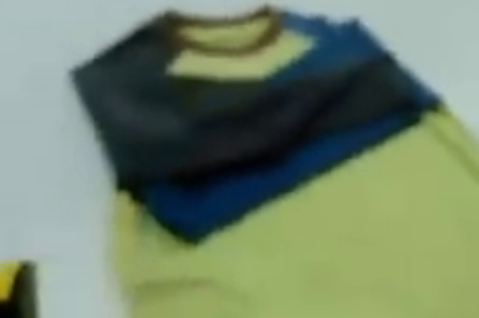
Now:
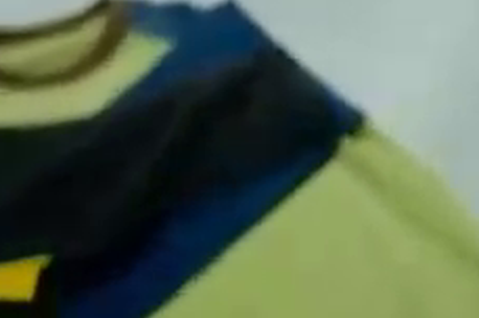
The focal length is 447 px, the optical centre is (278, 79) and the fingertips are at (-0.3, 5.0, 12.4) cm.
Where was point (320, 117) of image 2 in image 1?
[410, 96]
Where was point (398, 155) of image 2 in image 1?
[467, 133]
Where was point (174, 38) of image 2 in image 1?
[316, 39]
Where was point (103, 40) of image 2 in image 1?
[266, 34]
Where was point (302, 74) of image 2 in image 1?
[402, 70]
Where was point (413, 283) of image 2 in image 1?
[470, 215]
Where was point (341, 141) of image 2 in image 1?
[426, 114]
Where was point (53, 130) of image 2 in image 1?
[233, 83]
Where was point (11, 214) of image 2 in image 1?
[202, 128]
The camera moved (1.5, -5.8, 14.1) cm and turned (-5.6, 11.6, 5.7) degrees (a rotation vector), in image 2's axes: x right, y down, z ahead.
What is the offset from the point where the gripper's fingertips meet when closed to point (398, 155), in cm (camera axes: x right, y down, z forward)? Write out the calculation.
In image 1: (467, 133)
Lens distortion: large, but it mostly cancels out here
With the camera's turn undone = (467, 133) rotated by (5.6, -11.6, -5.7) degrees = (369, 74)
Parallax in y = 74 - 155 = -81 px
Pixels from centre = 74 - 79 = -5 px
Depth = (focal length * move down - pixels from centre * move ahead) / parallax = (447 * (-5.8) - (-5) * 14.1) / (-81) = (-2592.6 - (-70.5)) / (-81) = -2522.1 / (-81) = 31.1 cm
Right of the camera: about 8.6 cm
Down from the camera: about 5.5 cm
From the fingertips = (right, down, depth) - fingertips = (8.6, 5.5, 31.1) - (-0.3, 5.0, 12.4) = (8.9, 0.5, 18.7) cm
Would the fingertips close on that exact spot? no
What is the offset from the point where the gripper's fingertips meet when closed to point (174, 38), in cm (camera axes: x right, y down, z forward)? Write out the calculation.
In image 1: (316, 39)
Lens distortion: small
With the camera's turn undone = (316, 39) rotated by (5.6, -11.6, -5.7) degrees = (219, -5)
Parallax in x = 219 - 174 = 45 px
Pixels from centre = 219 - 278 = -59 px
Depth = (focal length * move right - pixels from centre * move ahead) / parallax = (447 * 1.5 - (-59) * 14.1) / 45 = (670.5 - (-831.9)) / 45 = 1502.4 / 45 = 33.4 cm
Right of the camera: about -7.9 cm
Down from the camera: about -3.1 cm
From the fingertips = (right, down, depth) - fingertips = (-7.9, -3.1, 33.4) - (-0.3, 5.0, 12.4) = (-7.6, -8.1, 21.0) cm
Would the fingertips close on that exact spot? no
